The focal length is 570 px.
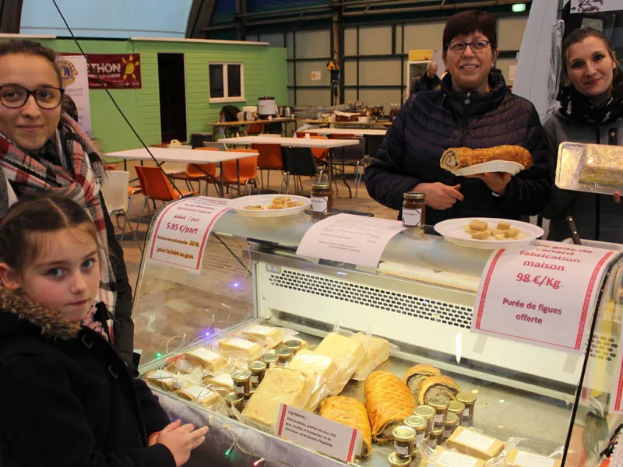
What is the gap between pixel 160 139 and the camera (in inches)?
591

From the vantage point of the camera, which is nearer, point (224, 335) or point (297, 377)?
point (297, 377)

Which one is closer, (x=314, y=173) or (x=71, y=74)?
(x=71, y=74)

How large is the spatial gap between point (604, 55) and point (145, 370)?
2.01 meters

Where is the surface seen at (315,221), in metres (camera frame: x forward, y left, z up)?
(1.76, -0.01, 0.04)

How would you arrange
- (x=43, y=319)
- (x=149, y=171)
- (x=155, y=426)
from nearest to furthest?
(x=43, y=319)
(x=155, y=426)
(x=149, y=171)

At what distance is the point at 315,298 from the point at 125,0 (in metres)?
19.1

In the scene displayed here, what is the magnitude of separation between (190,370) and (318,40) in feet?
55.5

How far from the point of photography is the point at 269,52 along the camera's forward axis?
58.0 ft

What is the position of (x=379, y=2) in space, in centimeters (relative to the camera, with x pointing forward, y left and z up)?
(1597, -190, 643)

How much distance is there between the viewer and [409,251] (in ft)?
5.00

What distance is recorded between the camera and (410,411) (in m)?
1.60

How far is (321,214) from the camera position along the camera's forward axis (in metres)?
1.82

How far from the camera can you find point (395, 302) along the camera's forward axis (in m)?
1.85

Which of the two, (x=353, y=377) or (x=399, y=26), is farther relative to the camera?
(x=399, y=26)

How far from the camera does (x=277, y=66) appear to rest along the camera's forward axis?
1811 centimetres

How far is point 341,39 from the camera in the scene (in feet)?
55.6

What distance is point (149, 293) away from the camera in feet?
6.82

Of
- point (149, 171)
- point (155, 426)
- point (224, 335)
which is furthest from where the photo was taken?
point (149, 171)

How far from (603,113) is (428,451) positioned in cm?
143

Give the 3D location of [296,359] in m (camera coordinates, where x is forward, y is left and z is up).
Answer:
(1.86, 0.05, -0.41)

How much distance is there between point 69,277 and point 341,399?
0.86 m

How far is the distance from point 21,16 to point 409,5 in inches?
428
